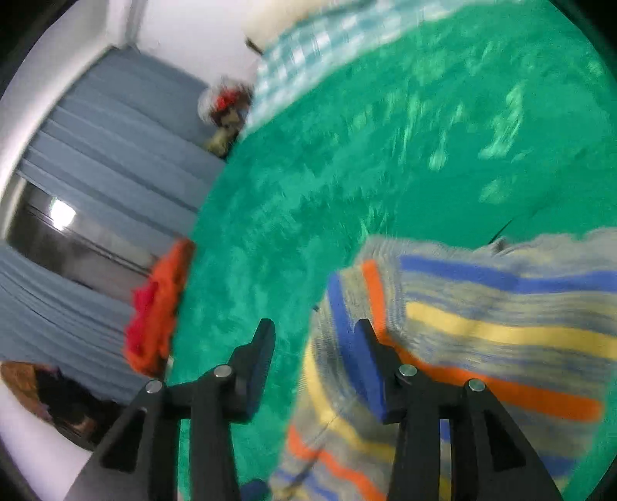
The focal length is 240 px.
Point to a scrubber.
There isn't a scrubber in this view.

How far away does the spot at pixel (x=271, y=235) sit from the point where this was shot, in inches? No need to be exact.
around 14 inches

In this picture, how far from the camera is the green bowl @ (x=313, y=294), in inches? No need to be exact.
I don't see the green bowl anywhere in the frame.

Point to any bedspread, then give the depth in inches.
(x=348, y=173), 10 inches

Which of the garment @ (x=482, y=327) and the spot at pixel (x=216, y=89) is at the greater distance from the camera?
the spot at pixel (x=216, y=89)

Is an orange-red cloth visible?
yep

